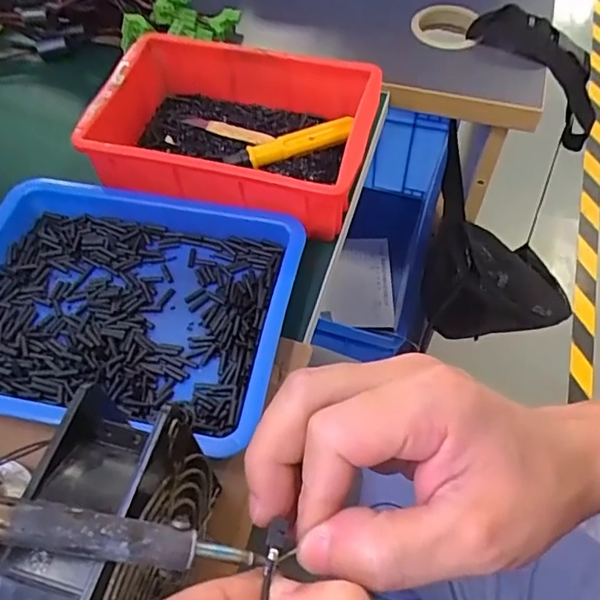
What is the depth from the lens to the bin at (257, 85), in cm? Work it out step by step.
Edge pixels: (93, 98), (362, 164)
Real span across the view ≈ 20.7 cm
Apparent span = √((362 − 93)² + (164 − 98)²) = 277 px
Focal length ≈ 570 px
Depth = focal length × real span / apparent span = 570 × 20.7 / 277 = 42.6 cm
